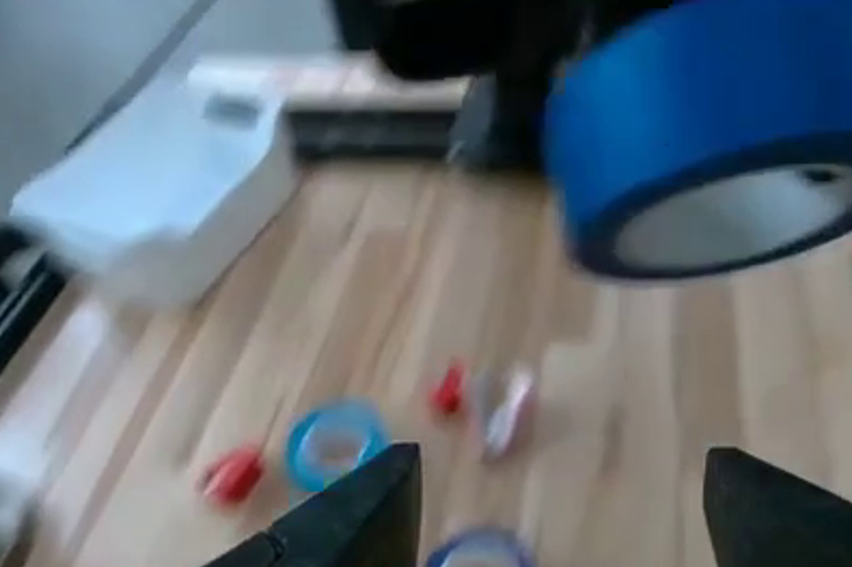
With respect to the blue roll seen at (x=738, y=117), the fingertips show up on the left side of the frame.
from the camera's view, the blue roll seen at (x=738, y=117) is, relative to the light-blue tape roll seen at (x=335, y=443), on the right.
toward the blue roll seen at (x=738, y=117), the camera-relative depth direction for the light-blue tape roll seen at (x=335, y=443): closer
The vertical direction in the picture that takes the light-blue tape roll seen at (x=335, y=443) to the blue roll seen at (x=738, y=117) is up.
